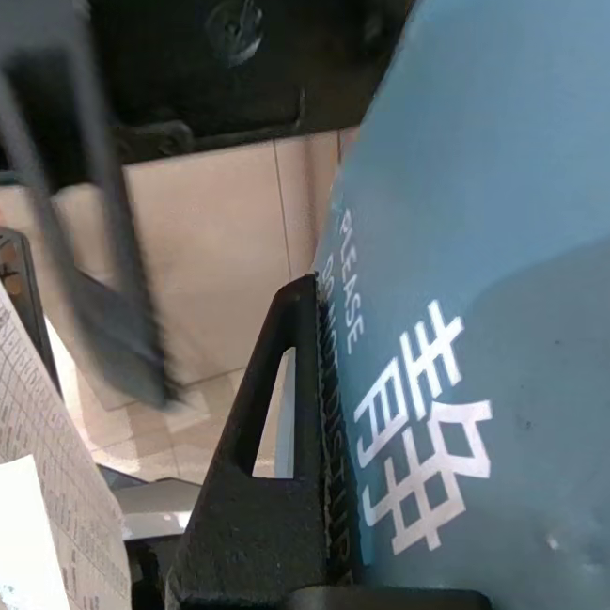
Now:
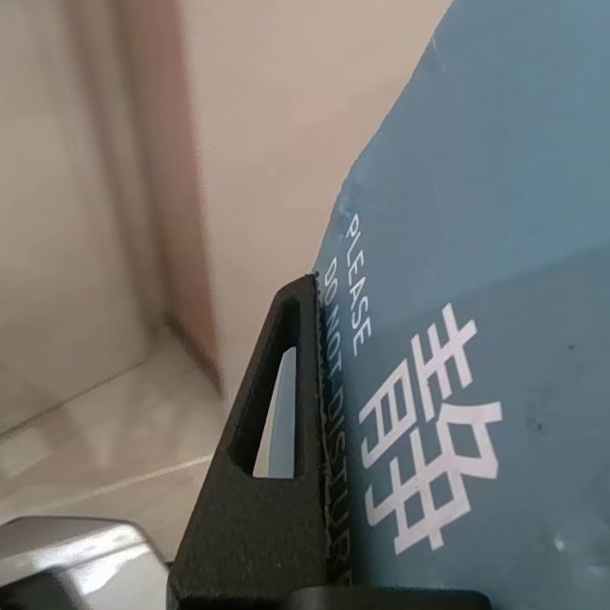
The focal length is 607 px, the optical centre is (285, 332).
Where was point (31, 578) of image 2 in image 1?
[171, 539]
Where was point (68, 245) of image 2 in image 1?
[258, 226]
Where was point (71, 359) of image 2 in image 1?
[244, 334]
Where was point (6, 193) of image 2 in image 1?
[209, 170]
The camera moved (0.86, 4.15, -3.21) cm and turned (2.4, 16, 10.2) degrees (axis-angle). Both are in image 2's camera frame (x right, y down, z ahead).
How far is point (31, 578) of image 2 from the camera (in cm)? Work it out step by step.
In image 1: (171, 539)
Lens distortion: small
With the camera's turn undone = (171, 539) rotated by (-2.4, -16, -10.2) degrees = (25, 623)
Parallax in y = 623 - 578 = 45 px
Pixels from centre = 623 - 332 = 291 px
Depth = (focal length · move down - pixels from centre · move ahead) / parallax = (607 · 4.15 - 291 · (-3.21)) / 45 = (2519.05 - (-934.11)) / 45 = 3453.16 / 45 = 76.7 cm
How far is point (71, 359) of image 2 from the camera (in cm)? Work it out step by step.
In image 1: (244, 334)
Lens distortion: small
With the camera's turn undone = (244, 334) rotated by (-2.4, -16, -10.2) degrees = (70, 384)
Parallax in y = 384 - 359 = 25 px
Pixels from centre = 384 - 332 = 52 px
Depth = (focal length · move down - pixels from centre · move ahead) / parallax = (607 · 4.15 - 52 · (-3.21)) / 25 = (2519.05 - (-166.92)) / 25 = 2685.97 / 25 = 107.4 cm
